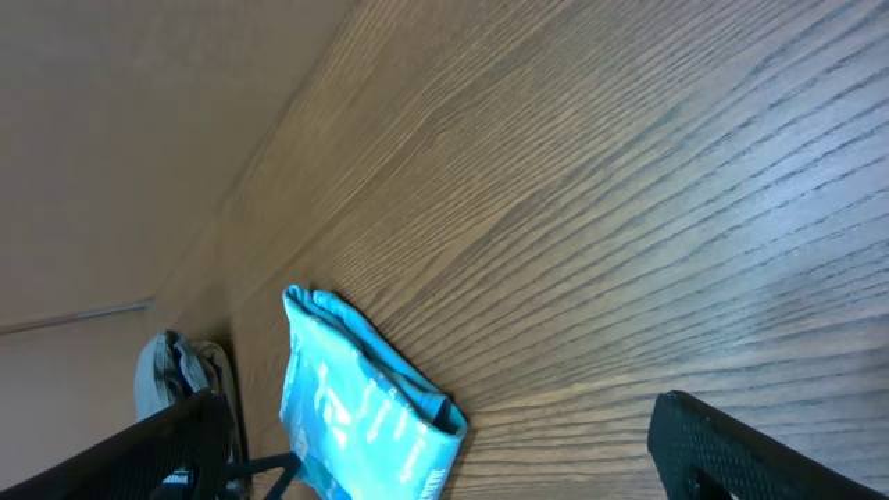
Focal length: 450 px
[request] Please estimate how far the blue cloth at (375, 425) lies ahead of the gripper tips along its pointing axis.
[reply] approx. 195 millimetres
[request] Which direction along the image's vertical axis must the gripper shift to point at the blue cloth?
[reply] down
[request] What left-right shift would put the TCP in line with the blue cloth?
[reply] 53 millimetres to the left
